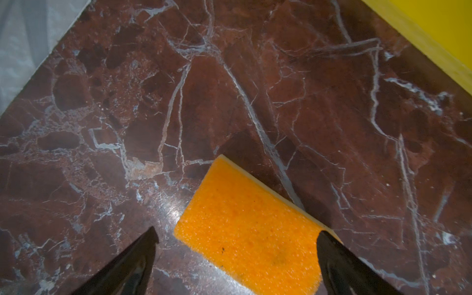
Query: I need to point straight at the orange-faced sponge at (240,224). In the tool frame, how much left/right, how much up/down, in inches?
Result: 0.2 in to the right, 0.9 in down
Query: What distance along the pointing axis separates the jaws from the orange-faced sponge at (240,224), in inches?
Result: 1.2 in
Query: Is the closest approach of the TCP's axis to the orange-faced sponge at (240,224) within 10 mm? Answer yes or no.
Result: No
